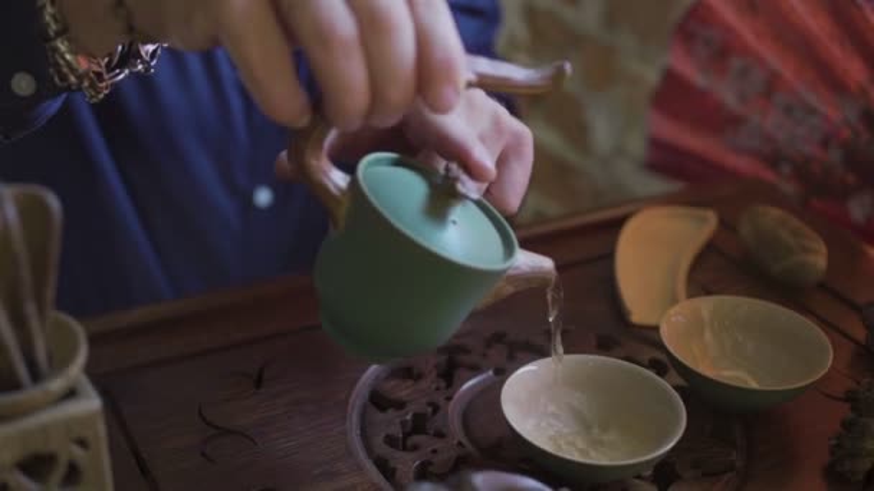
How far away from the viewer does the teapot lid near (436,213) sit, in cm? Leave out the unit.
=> 63.8
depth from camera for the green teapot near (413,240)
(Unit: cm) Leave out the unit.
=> 61.0
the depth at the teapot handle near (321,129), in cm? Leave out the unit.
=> 64.9
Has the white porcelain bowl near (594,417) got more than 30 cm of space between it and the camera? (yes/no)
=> yes
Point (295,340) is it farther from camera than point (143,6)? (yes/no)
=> yes
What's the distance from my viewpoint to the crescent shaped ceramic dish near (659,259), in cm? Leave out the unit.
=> 88.1
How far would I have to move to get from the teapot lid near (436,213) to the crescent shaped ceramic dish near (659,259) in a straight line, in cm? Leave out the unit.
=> 27.5
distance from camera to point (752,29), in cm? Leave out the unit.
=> 118.8
